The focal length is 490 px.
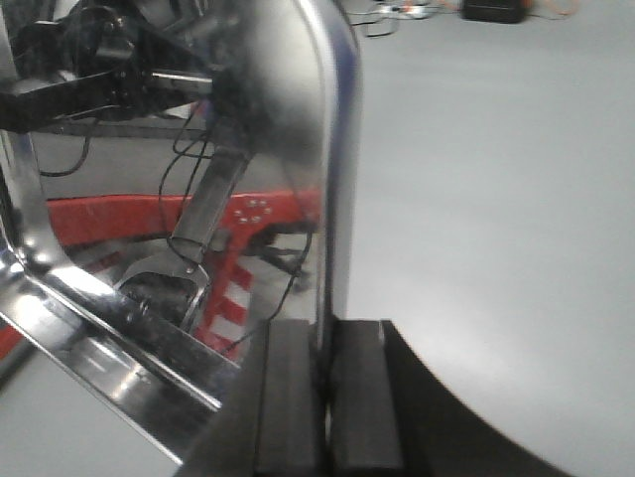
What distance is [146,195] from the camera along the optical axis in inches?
9.67

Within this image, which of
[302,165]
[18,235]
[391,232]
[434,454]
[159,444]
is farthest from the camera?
[391,232]

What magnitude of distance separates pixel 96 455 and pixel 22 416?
38.9 centimetres

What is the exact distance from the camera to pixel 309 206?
0.135 m

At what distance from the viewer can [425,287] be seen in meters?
1.408

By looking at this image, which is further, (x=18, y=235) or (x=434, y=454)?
(x=18, y=235)

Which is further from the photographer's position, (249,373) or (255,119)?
(255,119)

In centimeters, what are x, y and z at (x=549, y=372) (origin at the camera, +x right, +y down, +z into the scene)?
(52.3, 33.8, 112.1)

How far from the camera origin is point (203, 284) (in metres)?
0.262

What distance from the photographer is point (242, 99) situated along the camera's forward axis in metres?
0.172

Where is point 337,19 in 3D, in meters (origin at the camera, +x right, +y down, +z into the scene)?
(0.005, -0.047, 0.114)

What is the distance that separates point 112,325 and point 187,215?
0.239ft

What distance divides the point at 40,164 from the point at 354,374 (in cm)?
22.3

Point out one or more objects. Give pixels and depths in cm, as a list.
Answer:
- silver tray (335, 148): 10.6 cm

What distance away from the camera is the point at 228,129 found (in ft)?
0.609

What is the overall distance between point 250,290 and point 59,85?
4.99 inches

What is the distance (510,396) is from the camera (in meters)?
1.139

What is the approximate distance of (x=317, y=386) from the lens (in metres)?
0.099
